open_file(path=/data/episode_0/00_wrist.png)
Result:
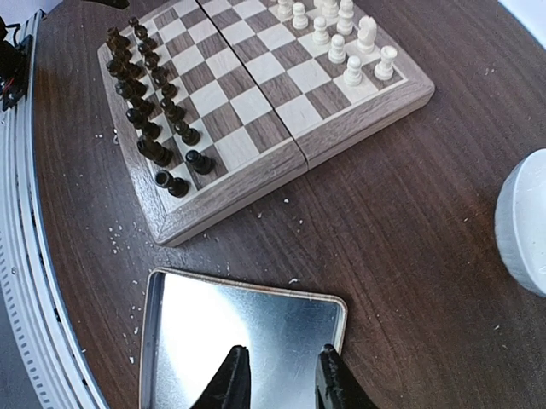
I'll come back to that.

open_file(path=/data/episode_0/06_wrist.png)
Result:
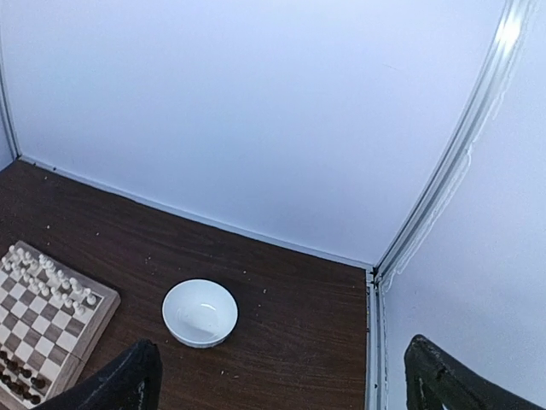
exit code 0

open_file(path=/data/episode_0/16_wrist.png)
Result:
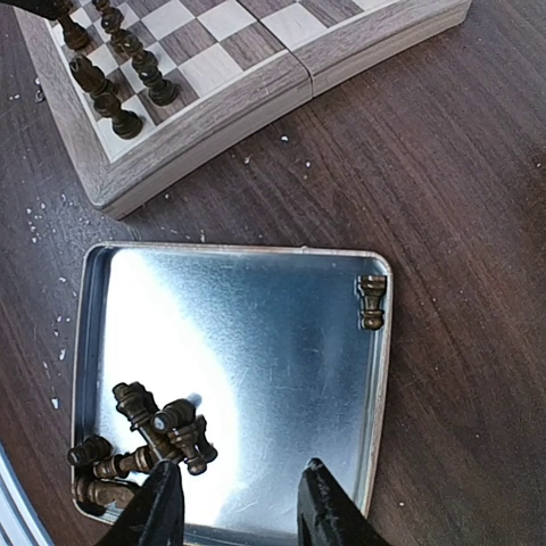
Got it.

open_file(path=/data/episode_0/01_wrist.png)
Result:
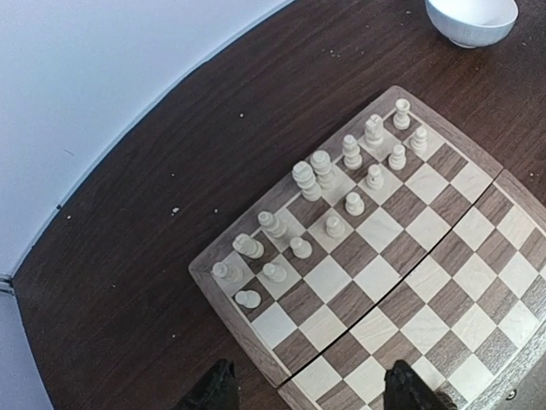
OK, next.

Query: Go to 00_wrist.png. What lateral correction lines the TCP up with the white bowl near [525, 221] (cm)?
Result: 22.1 cm to the right.
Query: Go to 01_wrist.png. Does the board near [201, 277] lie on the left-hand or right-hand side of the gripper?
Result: Easy: left.
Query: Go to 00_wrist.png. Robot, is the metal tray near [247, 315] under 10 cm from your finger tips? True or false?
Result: False
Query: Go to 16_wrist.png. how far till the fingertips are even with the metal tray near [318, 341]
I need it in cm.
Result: 10.0 cm from the fingertips.
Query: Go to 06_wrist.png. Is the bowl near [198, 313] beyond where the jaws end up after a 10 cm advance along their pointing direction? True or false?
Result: True
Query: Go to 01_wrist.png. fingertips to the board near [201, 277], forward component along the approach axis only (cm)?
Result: Looks like 17.1 cm.
